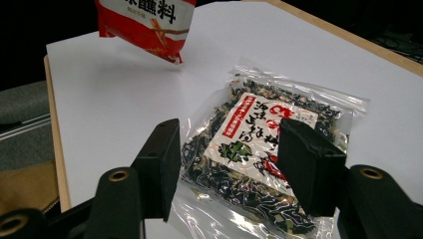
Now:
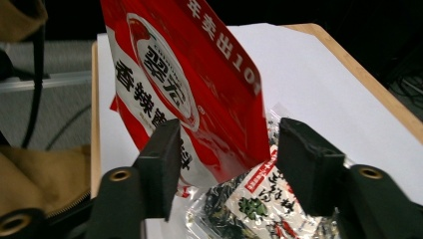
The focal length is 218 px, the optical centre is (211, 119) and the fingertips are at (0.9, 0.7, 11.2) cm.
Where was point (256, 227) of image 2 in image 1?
[243, 168]
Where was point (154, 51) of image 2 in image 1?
out of view
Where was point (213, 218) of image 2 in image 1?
[194, 170]
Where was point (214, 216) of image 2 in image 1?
[195, 168]
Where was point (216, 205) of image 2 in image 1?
[195, 157]
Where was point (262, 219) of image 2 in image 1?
[248, 159]
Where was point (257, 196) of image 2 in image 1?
[238, 139]
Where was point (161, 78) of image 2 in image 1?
out of view
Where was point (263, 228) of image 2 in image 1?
[251, 167]
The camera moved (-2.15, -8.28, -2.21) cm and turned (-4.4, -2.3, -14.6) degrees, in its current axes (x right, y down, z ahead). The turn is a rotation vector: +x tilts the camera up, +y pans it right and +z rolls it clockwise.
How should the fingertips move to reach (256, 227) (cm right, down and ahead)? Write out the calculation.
Same point in image 1: (243, 168)
Lens distortion: small
Without the rotation = (243, 168) rotated by (4.4, 2.3, 14.6) degrees = (240, 159)
Disparity in y = 159 - 227 = -68 px
Pixels from centre = 159 - 119 = 40 px
Depth = (focal length * move down - pixels from centre * move ahead) / disparity = (218 * (-8.28) - 40 * (-2.21)) / (-68) = (-1805.04 - (-88.4)) / (-68) = -1716.64 / (-68) = 25.2 cm
Right of the camera ~ 5.3 cm
Down from the camera ~ 12.6 cm
Offset = (right, down, depth) - fingertips = (5.3, 12.6, 25.2) - (0.9, 0.7, 11.2) = (4.4, 11.9, 14.0) cm
Would closing now pinch that exact spot? no
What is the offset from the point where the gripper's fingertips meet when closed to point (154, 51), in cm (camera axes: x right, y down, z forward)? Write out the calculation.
Same point in image 1: out of view, so can't triangulate
Depth ~ 13.4 cm
Right of the camera = (x - centre x) * depth / focal length = (154 - 211) * 13.4 / 218 = -3.5 cm
Down from the camera = (y - centre y) * depth / focal length = (51 - 119) * 13.4 / 218 = -4.2 cm
Offset = (right, down, depth) - fingertips = (-3.5, -4.2, 13.4) - (0.9, 0.7, 11.2) = (-4.4, -4.9, 2.2) cm
Would closing now pinch that exact spot? no
